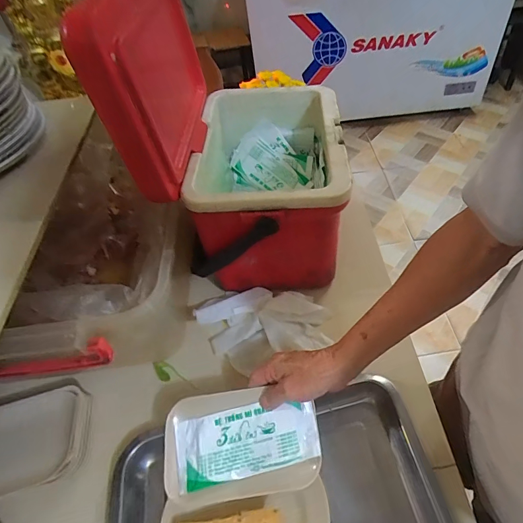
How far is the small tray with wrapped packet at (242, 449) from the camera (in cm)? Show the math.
Opposite edges: (164, 450), (321, 450)
Real size ≈ 17.1 cm
Apparent size = 321 − 164 = 157 px
Focal length ≈ 370 px
Distance from the camera = focal length × real size / apparent size = 370 × 17.1 / 157 = 40.3 cm
